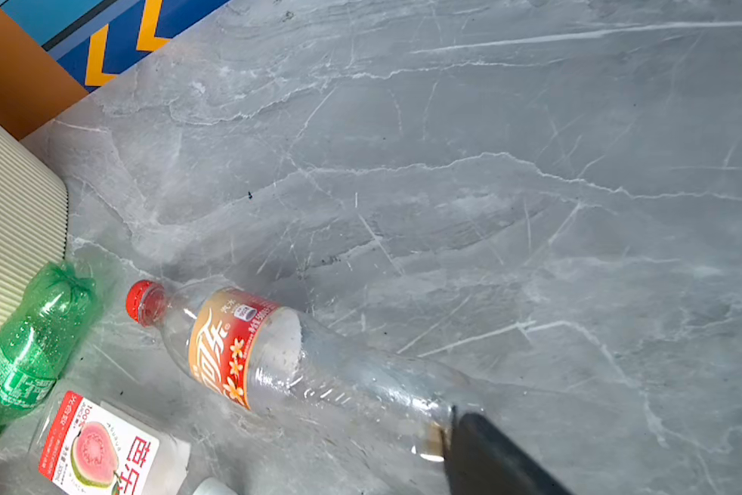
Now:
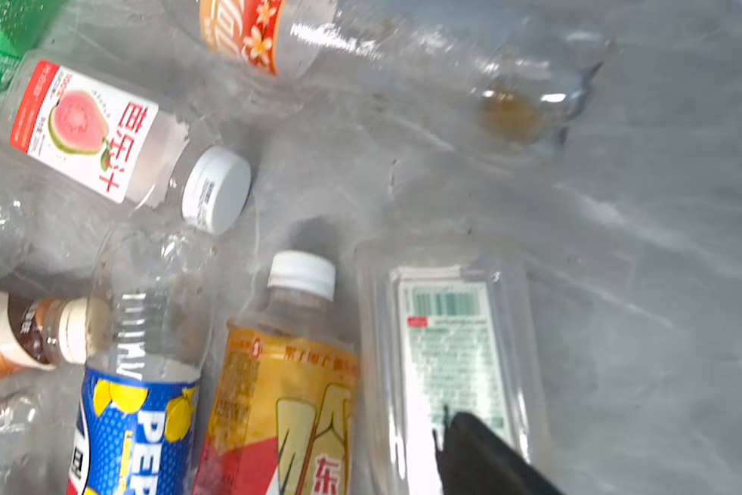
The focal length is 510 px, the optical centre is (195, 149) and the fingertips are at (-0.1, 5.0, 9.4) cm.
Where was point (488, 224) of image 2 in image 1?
out of view
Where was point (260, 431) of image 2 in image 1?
out of view
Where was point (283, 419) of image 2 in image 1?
out of view
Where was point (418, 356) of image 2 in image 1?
out of view
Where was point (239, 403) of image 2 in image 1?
out of view
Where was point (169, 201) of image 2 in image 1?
out of view
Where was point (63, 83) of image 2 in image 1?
[84, 414]
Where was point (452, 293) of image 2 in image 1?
out of view
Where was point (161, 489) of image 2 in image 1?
out of view
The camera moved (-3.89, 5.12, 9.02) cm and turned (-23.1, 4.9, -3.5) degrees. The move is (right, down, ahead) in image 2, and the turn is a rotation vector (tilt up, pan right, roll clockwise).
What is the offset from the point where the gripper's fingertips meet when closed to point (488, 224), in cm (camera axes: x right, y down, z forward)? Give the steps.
Same point in image 1: out of view, so can't triangulate
Depth ≈ 22.7 cm
Right of the camera ≈ 13.1 cm
Down from the camera ≈ 3.1 cm
From the fingertips = (right, down, depth) - fingertips = (13.1, 3.1, 22.7) - (-0.1, 5.0, 9.4) = (13.2, -1.9, 13.3) cm
Between the fingers? no
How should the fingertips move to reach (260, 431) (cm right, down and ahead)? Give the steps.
Same point in image 1: out of view, so can't triangulate
Depth ≈ 19.7 cm
Right of the camera ≈ 2.5 cm
Down from the camera ≈ 10.2 cm
From the fingertips = (right, down, depth) - fingertips = (2.5, 10.2, 19.7) - (-0.1, 5.0, 9.4) = (2.6, 5.2, 10.3) cm
Between the fingers? no
